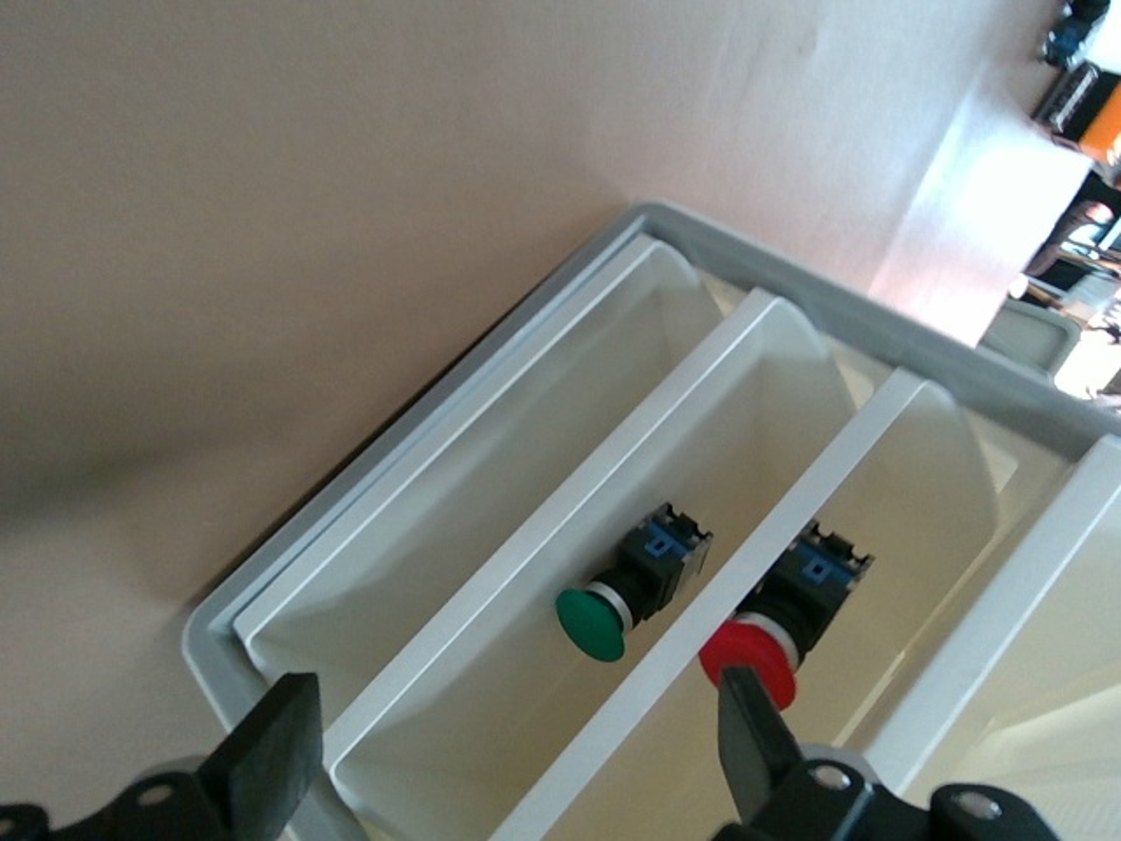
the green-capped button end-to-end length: 4 centimeters
